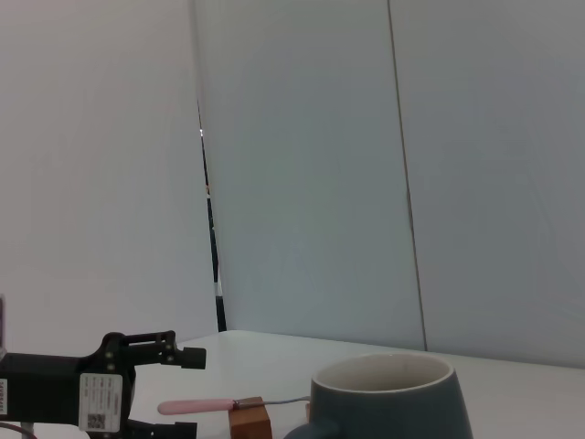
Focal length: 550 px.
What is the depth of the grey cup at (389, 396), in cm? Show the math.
Physical size ≈ 7.6 cm
Edges: (312, 396), (462, 396)
Size in pixels = 462 - 312 = 150 px
Distance from the camera = focal length · physical size / size in pixels = 550 · 7.6 / 150 = 27.9 cm
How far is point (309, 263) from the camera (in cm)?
81.7
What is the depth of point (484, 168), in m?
0.608
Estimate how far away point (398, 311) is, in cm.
71.2
